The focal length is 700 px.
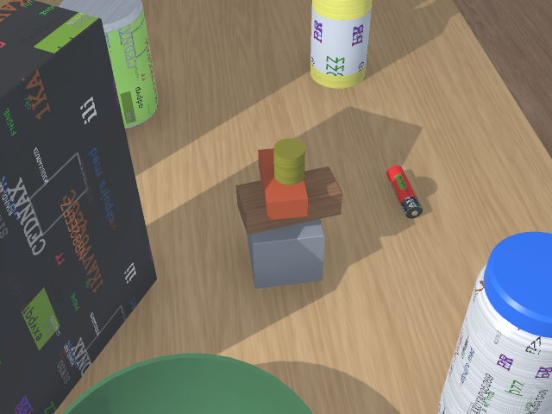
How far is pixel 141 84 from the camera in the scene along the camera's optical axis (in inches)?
24.63

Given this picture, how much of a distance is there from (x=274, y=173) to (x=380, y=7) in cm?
40.8

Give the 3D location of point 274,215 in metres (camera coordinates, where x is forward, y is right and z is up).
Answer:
(0.463, -0.001, -0.005)

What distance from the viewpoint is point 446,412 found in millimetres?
421

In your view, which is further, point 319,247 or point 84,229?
point 319,247

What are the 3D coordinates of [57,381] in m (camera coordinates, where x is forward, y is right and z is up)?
(0.441, -0.138, -0.110)

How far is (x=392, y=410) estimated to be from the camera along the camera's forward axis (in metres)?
0.448

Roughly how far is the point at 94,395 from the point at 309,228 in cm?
18.4

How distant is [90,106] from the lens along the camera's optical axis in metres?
0.383

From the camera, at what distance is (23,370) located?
1.323 feet

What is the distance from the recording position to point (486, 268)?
0.343m

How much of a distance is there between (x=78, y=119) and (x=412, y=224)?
29.1cm

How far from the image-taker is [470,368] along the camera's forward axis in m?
0.373

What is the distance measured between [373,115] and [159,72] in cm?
22.4

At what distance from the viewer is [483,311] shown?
344mm

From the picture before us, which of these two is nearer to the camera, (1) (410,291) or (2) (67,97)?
(2) (67,97)

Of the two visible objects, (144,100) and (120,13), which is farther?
(144,100)
